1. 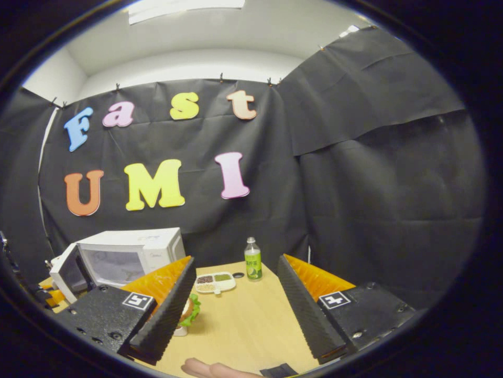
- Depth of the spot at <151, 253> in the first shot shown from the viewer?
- 409 mm
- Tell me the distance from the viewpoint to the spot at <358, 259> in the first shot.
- 601 mm
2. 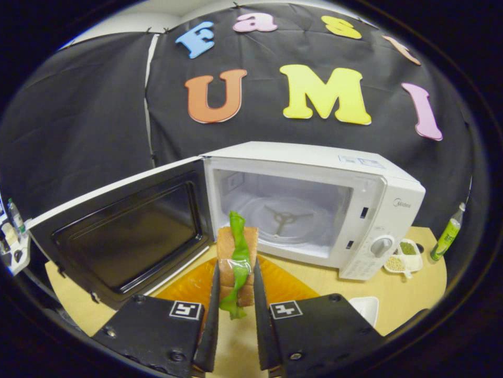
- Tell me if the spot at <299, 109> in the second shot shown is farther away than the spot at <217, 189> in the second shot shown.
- Yep
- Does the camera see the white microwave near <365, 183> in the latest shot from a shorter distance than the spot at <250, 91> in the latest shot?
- Yep
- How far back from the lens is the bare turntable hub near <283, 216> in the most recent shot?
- 464 mm
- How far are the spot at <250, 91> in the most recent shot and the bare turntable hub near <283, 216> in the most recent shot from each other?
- 545 mm
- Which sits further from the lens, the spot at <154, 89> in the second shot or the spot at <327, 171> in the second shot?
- The spot at <154, 89> in the second shot
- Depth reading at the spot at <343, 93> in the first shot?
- 611 mm
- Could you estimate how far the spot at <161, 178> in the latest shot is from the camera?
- 263 mm
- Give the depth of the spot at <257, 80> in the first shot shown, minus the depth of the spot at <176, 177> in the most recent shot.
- 862 mm
